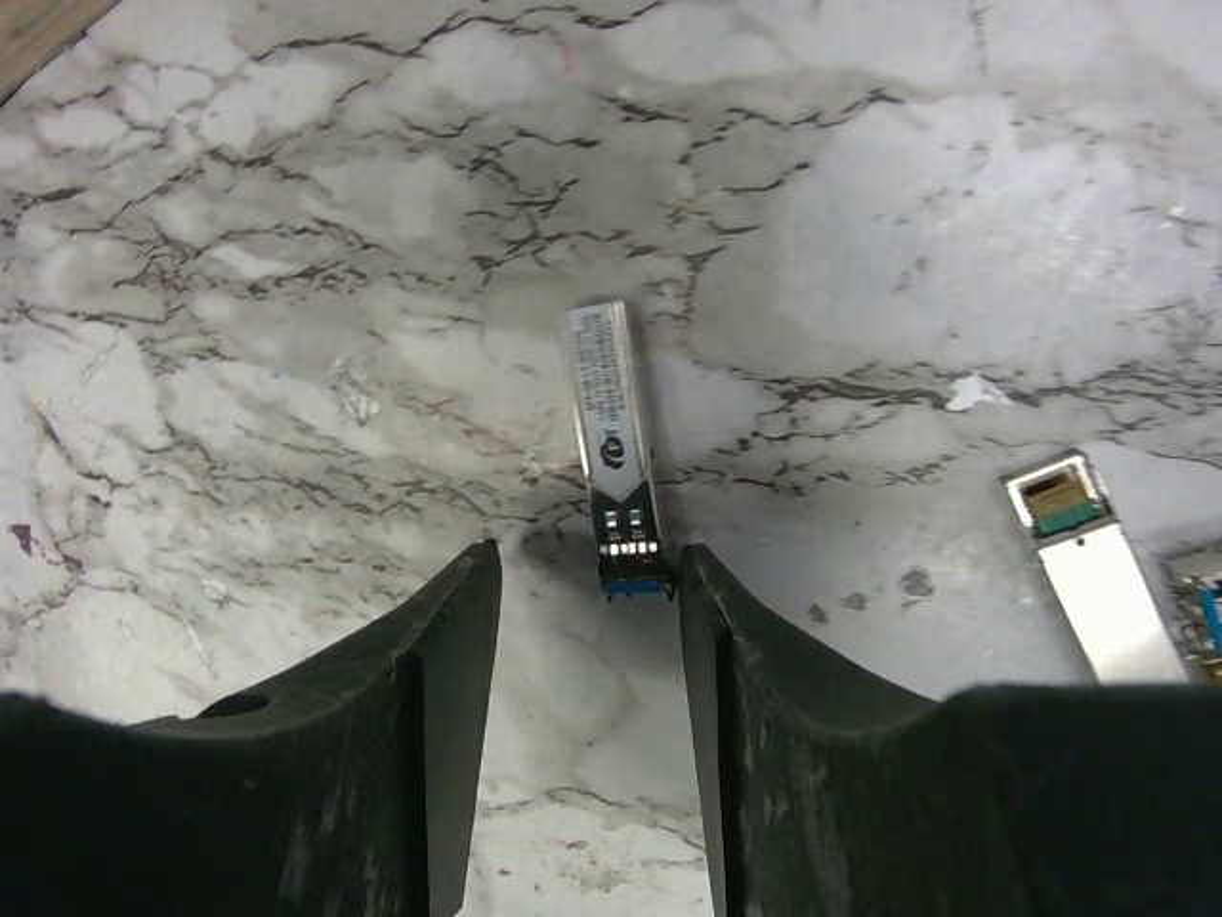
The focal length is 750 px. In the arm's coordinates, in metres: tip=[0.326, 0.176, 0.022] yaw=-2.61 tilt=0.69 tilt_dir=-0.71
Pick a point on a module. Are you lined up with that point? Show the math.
Module: pixel (634, 568)
Where the gripper would land if it went straight down: (591, 557)
Error right in the picture ≈ 0.009 m
Error up in the picture ≈ -0.002 m
Picture right, in the arm's axes = (cos(yaw), sin(yaw)) = (cos(-2.61), sin(-2.61)) = (-0.862, -0.507)
Picture up, in the arm's axes = (-sin(yaw), cos(yaw)) = (0.507, -0.862)
Move = error right × picture right + error up × picture up = 0.009 × (-0.862, -0.507) + (-0.002) × (0.507, -0.862) = (-0.009, -0.003) m
Target = tip + move = (0.326, 0.176) + (-0.009, -0.003) = (0.317, 0.173) m
Length of the move = √((-0.009)² + (-0.003)²) = 0.009 m
Lined up (within 0.02 m)? 0.009 < 0.02, so yes
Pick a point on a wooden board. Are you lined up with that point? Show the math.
Wooden board: pixel (41, 37)
Where the gripper would land if it went straight down: (591, 557)
Error right in the picture ≈ -0.114 m
Error up in the picture ≈ 0.106 m
Picture right, in the arm's axes = (cos(yaw), sin(yaw)) = (cos(-2.61), sin(-2.61)) = (-0.862, -0.507)
Picture up, in the arm's axes = (-sin(yaw), cos(yaw)) = (0.507, -0.862)
Move = error right × picture right + error up × picture up = -0.114 × (-0.862, -0.507) + 0.106 × (0.507, -0.862) = (0.152, -0.034) m
Target = tip + move = (0.326, 0.176) + (0.152, -0.034) = (0.478, 0.142) m
Length of the move = √(0.152² + (-0.034)²) = 0.156 m
Lined up (within 0.02 m)? 0.156 ≥ 0.02, so no
